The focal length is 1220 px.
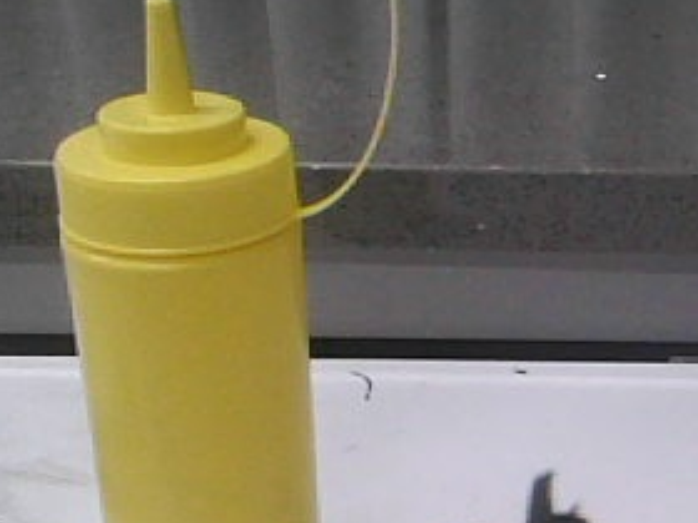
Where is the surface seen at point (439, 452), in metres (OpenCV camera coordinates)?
(0.037, 0.077, 0.494)

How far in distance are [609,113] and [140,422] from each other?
1.110 ft

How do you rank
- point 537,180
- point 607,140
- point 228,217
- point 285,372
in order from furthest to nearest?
point 607,140 > point 537,180 > point 285,372 > point 228,217

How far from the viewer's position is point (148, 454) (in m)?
0.34

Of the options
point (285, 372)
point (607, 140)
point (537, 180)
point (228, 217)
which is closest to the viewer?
point (228, 217)

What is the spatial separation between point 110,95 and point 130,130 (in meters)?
0.34

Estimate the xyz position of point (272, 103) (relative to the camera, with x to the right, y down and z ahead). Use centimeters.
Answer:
(-3.7, -7.9, 62.4)

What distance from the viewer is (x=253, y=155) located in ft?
1.07

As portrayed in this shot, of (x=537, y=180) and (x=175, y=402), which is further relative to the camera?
(x=537, y=180)

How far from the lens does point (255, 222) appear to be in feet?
1.05

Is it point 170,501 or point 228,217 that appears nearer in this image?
point 228,217

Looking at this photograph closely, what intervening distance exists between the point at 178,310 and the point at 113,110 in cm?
5.4

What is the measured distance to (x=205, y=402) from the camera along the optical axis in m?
0.33

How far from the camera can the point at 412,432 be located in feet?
1.67

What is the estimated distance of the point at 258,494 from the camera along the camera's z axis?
0.35 metres

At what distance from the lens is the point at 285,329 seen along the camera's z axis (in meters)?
0.34

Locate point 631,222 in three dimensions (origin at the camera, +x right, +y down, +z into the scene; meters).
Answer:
(0.122, -0.017, 0.519)

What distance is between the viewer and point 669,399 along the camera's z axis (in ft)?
1.71

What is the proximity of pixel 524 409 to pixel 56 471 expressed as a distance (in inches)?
7.47

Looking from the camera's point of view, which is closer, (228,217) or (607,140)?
(228,217)

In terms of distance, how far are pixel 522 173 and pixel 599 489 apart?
0.456 ft

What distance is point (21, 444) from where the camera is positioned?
517mm

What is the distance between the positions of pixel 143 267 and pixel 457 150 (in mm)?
257
